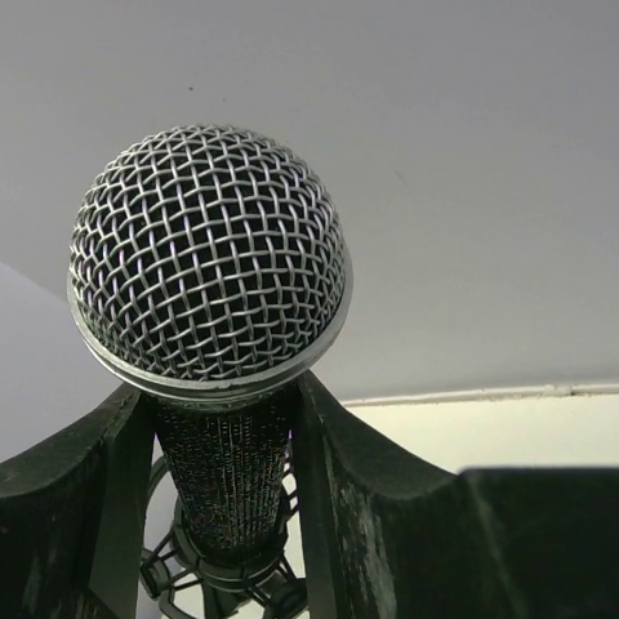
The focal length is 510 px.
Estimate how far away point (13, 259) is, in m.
0.859
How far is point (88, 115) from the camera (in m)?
0.500
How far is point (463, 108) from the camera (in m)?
0.353
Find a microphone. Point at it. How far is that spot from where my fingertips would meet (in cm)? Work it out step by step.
Where the fingertips would meet: at (225, 379), depth ≈ 14.9 cm
Microphone: at (209, 274), depth ≈ 8.2 cm
Ahead = object depth - fingertip depth = 8.2 - 14.9 = -6.7 cm
Right of the fingertips ≈ 0.0 cm
Down from the fingertips ≈ -2.6 cm
Straight-line distance = √(ahead² + right² + down²) = √((-6.7)² + 0.0² + (-2.6)²) = 7.2 cm
